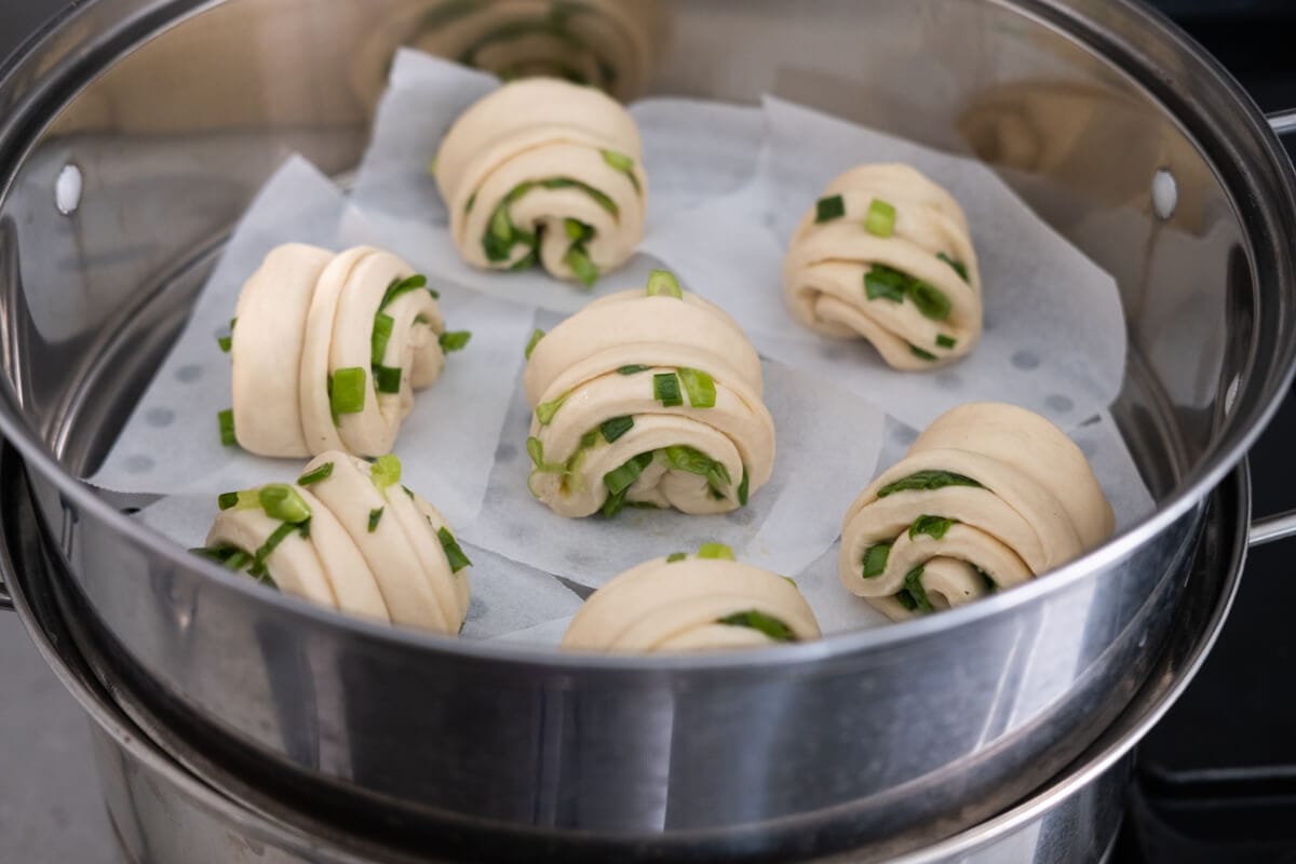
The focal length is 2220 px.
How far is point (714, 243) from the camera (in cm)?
63.1
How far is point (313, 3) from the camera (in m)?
0.616
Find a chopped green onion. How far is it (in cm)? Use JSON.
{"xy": [927, 482], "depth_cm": 51.3}
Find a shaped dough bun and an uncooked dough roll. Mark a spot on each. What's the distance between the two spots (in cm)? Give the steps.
Shaped dough bun: pixel (971, 512), depth ≈ 50.4 cm
Uncooked dough roll: pixel (348, 544), depth ≈ 49.2 cm
Difference in the image plane ≈ 14.0 cm
Depth difference = 50.4 - 49.2 = 1.2 cm
Straight-line distance = √(difference in the image plane² + depth difference²) = √(14.0² + 1.2²) = 14.1 cm
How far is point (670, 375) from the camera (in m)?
0.530
